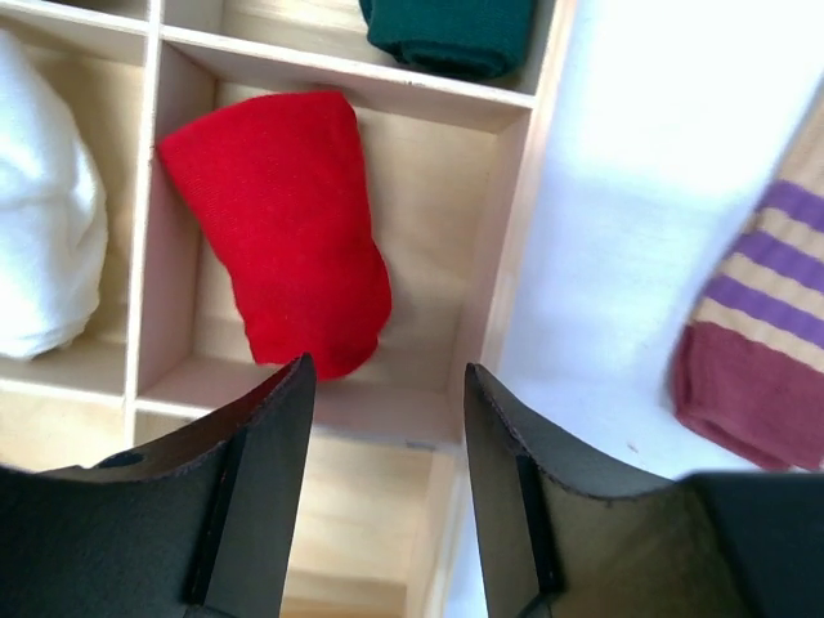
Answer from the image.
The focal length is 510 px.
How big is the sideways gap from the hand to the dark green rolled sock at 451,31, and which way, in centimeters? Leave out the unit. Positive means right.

1.6

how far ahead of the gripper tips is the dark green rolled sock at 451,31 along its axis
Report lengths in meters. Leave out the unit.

0.066

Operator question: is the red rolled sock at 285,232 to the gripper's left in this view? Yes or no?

yes

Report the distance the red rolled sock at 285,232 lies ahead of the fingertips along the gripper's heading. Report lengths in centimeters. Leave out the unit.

3.8

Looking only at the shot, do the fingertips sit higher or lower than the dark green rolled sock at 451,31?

lower

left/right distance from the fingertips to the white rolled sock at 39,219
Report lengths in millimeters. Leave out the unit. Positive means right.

-116

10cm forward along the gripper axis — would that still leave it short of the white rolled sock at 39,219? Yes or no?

no

